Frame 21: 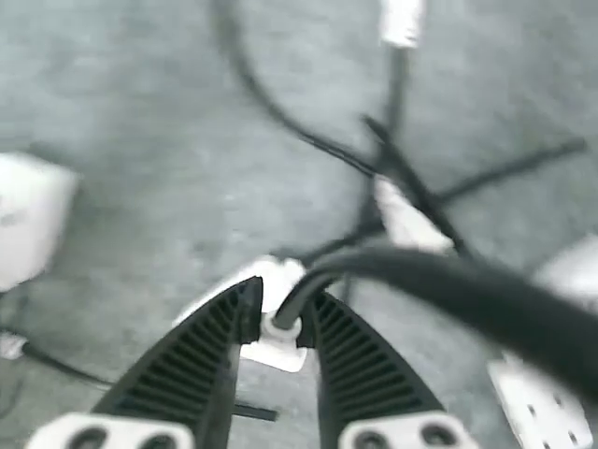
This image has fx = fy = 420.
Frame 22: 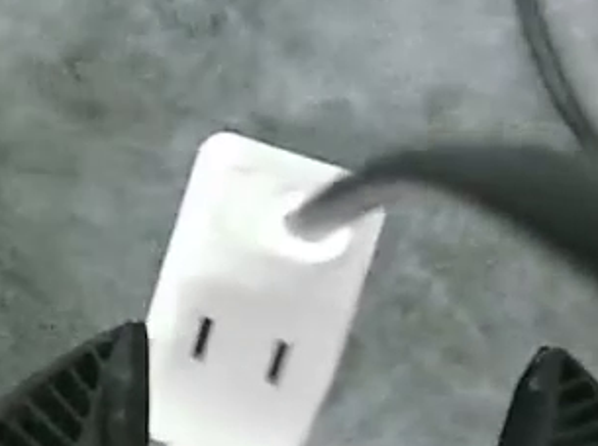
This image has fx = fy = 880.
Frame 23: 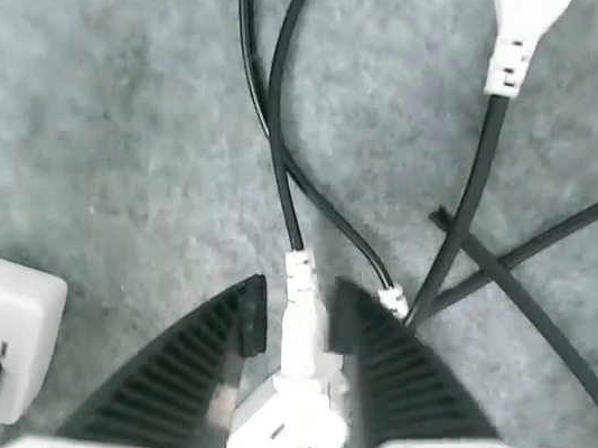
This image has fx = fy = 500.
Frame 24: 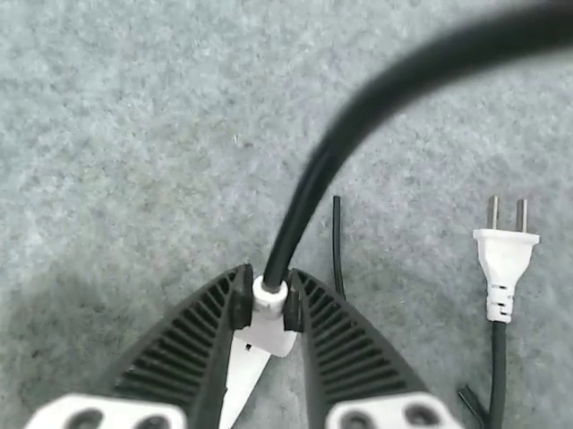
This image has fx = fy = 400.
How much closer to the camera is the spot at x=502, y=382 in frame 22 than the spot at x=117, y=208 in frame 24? 33 mm.
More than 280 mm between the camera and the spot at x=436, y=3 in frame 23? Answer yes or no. No.
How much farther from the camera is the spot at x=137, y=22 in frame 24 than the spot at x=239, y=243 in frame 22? 80 mm.
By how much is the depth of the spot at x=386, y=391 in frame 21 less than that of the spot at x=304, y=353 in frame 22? 50 mm.
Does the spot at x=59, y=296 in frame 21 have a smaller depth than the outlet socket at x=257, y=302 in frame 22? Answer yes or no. No.
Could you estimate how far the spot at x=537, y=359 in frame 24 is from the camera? 171 mm.
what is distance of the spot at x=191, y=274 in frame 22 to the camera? 136 mm.
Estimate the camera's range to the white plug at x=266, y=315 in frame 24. 126 mm.
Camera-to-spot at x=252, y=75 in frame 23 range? 146 mm.
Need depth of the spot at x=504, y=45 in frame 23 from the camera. 135 mm.
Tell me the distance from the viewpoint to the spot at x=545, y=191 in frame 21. 189 mm.
